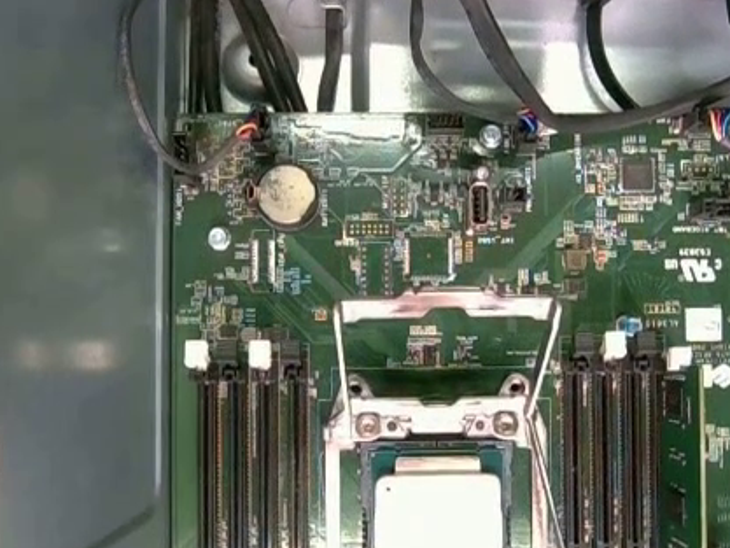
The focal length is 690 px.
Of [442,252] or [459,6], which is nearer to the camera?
[442,252]

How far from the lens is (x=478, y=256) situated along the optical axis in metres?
0.241

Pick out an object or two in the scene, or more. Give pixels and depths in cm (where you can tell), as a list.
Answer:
- thin wire locking lever (554,515)
- cpu cover (445,305): 23.5 cm

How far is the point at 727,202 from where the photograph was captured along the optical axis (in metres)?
0.229

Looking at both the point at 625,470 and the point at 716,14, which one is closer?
the point at 625,470

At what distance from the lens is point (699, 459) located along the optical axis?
198 mm

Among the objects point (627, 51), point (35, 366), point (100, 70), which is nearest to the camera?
point (35, 366)

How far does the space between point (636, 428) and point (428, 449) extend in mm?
71

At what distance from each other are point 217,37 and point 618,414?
20.0cm

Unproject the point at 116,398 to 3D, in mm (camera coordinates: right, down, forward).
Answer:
(-71, 36, 201)

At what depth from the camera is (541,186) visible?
24.3 cm

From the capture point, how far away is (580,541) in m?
0.225

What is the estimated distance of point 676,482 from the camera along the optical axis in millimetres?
212

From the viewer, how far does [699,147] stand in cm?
24.2

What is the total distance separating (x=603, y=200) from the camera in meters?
0.241

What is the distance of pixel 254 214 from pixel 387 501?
108mm

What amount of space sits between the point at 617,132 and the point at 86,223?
17.6 centimetres

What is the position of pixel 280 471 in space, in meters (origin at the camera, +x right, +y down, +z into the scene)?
(-0.028, 0.067, 0.233)
